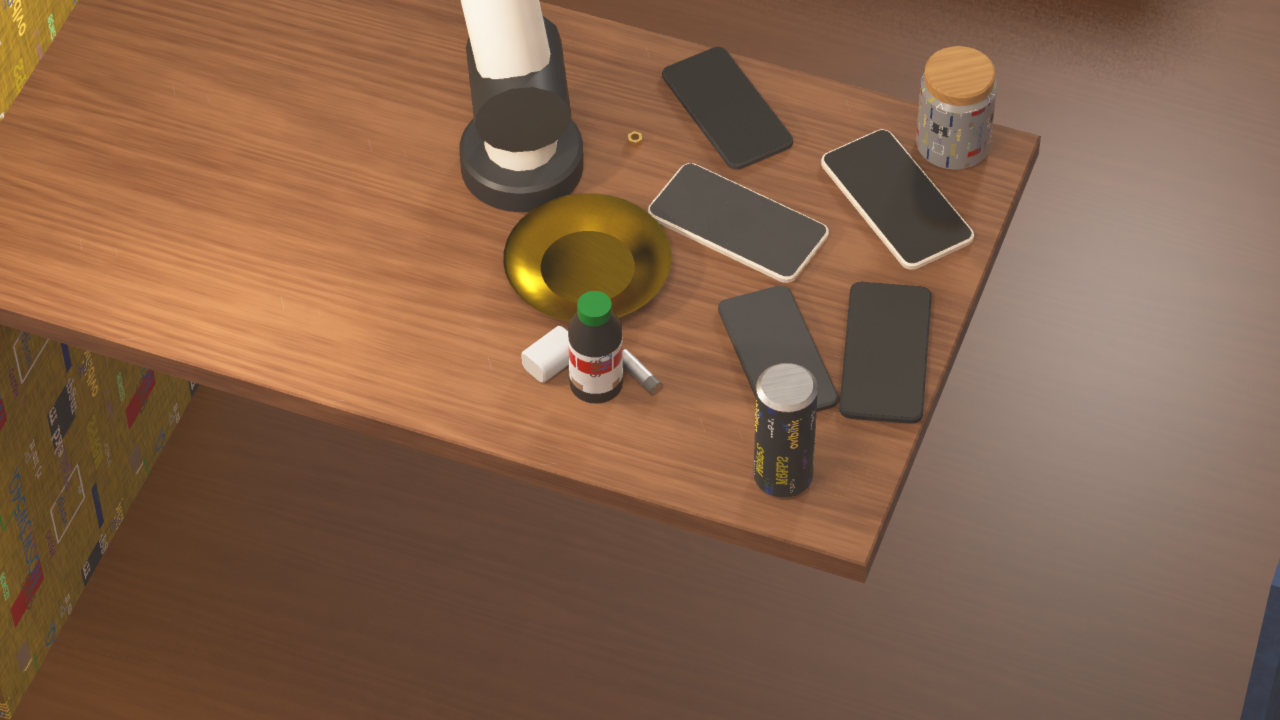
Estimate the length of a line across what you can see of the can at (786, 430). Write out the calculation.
Physical size: about 5.2 cm
Edges: (755, 429), (815, 431)
Size in pixels = sqrt((815 - 755)^2 + (431 - 429)^2) = 60 px
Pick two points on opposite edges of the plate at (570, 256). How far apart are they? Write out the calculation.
Physical size: about 15.5 cm
Edges: (503, 261), (670, 251)
Size in pixels = sqrt((670 - 503)^2 + (261 - 251)^2) = 167 px
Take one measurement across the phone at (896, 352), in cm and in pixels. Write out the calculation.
Physical size: about 7.5 cm
Edges: (845, 349), (926, 355)
Size in pixels = sqrt((926 - 845)^2 + (355 - 349)^2) = 81 px
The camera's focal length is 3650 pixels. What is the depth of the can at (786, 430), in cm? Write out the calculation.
Distance from the camera = focal length * physical size / size in pixels = 3650 * 5.2 / 60 = 316.3 cm
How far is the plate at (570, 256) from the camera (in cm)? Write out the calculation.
Distance from the camera = focal length * physical size / size in pixels = 3650 * 15.5 / 167 = 338.8 cm
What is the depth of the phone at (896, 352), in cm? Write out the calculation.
Distance from the camera = focal length * physical size / size in pixels = 3650 * 7.5 / 81 = 338.0 cm
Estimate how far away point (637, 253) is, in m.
3.40
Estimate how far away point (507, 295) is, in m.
3.38
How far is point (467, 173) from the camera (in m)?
3.44
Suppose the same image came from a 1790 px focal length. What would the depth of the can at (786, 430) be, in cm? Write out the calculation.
Distance from the camera = focal length * physical size / size in pixels = 1790 * 5.2 / 60 = 155.1 cm
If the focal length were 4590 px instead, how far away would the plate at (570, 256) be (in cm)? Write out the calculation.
Distance from the camera = focal length * physical size / size in pixels = 4590 * 15.5 / 167 = 426.0 cm
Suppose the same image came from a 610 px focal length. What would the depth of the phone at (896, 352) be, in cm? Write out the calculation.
Distance from the camera = focal length * physical size / size in pixels = 610 * 7.5 / 81 = 56.5 cm
